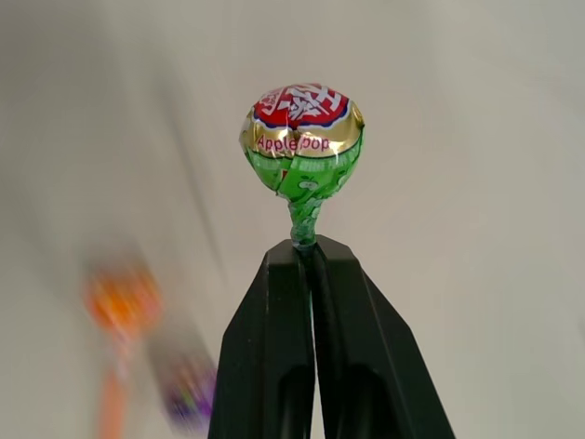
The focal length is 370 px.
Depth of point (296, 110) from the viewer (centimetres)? 7.9 cm
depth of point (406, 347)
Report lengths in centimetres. 6.4 cm
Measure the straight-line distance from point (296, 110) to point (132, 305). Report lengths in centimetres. 12.5 cm
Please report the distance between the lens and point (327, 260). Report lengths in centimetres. 8.0 cm
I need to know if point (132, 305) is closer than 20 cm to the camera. Yes
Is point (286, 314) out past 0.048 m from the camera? Yes
